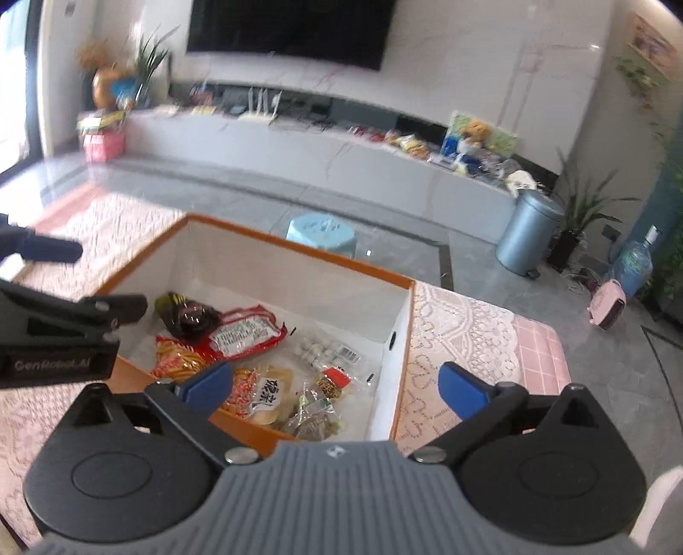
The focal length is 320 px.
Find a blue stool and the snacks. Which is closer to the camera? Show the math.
Blue stool: pixel (322, 233), depth: about 107.2 cm
Snacks: pixel (246, 335), depth: about 34.0 cm
Comparison: 34.0 < 107.2
Closer to the camera: snacks
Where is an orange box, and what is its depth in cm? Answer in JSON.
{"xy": [299, 250], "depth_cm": 35.4}
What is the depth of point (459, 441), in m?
0.063
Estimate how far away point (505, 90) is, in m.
1.290
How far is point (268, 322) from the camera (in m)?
0.373
